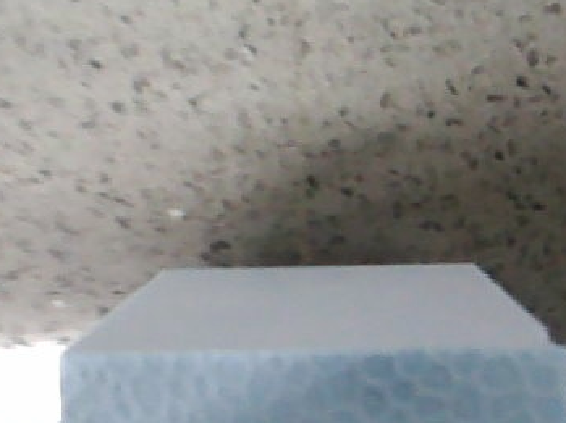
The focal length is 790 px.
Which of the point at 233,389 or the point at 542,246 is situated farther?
the point at 542,246

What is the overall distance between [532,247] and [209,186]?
6.6 cm

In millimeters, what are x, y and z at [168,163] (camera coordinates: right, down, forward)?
(-23, -10, 163)

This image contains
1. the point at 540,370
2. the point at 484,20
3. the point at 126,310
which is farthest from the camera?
the point at 484,20

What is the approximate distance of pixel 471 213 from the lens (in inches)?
6.24

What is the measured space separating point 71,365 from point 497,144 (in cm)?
9.8

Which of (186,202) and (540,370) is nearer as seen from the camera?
(540,370)

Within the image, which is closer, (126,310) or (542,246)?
(126,310)

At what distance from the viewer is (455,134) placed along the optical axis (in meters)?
0.16

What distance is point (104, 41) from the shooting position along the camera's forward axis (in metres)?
0.16

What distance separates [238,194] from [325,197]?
18 millimetres

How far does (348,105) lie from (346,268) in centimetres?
3.4

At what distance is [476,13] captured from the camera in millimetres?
155

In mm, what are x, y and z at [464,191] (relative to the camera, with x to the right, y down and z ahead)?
(36, -4, 158)

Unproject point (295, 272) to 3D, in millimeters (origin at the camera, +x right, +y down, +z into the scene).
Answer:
(2, 11, 144)

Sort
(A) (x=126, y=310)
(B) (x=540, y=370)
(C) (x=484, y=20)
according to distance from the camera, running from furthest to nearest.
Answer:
(C) (x=484, y=20)
(A) (x=126, y=310)
(B) (x=540, y=370)

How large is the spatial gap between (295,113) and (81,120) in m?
0.04

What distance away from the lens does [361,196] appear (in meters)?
0.16

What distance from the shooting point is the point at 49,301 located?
0.550 ft

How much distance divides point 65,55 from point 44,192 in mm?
28

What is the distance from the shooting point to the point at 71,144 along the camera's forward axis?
6.45 inches

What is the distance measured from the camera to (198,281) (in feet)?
0.46

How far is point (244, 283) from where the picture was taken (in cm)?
13.5
